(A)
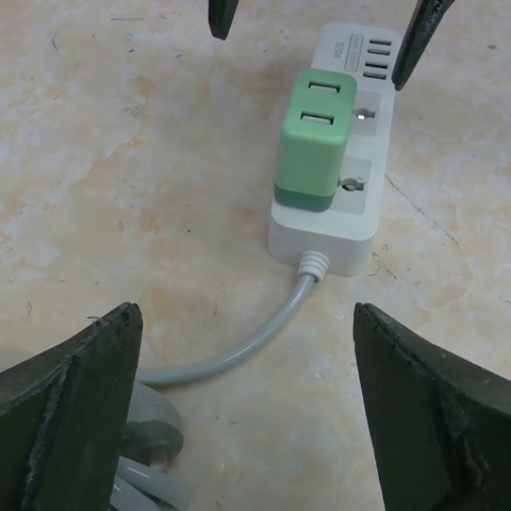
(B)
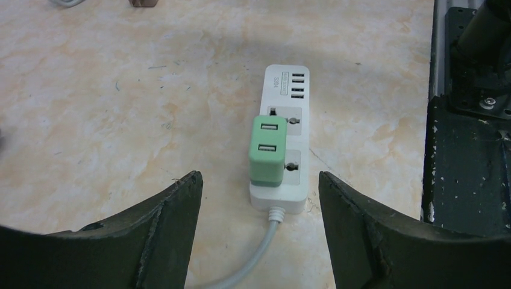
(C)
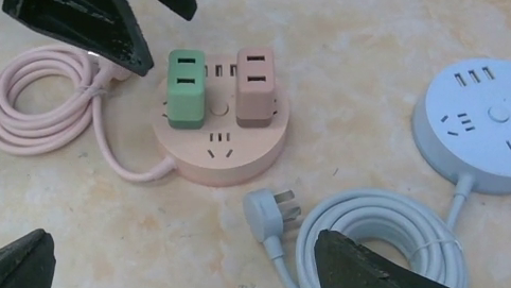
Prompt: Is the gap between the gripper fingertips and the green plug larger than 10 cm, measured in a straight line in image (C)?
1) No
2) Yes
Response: 2

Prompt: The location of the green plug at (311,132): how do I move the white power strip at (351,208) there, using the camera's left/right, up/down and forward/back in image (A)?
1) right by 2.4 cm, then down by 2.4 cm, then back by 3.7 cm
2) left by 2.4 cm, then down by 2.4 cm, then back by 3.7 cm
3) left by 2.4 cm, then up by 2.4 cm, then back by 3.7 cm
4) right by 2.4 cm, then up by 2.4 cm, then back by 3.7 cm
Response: 3

